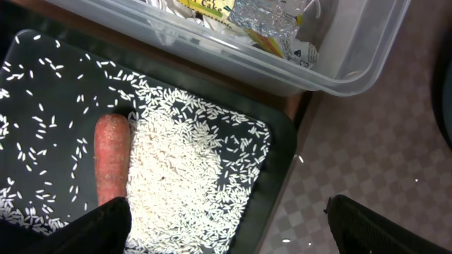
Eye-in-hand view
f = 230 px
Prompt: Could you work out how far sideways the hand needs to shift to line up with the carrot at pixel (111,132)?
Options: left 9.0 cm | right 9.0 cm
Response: left 9.0 cm

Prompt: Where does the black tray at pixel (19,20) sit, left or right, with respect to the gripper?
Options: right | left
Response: left

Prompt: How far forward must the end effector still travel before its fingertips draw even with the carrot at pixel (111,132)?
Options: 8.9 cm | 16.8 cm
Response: 8.9 cm

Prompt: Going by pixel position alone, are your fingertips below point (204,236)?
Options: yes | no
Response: no

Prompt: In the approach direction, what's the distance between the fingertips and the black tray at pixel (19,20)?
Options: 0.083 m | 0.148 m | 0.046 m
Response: 0.148 m

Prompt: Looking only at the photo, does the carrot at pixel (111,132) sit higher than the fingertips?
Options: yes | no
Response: yes

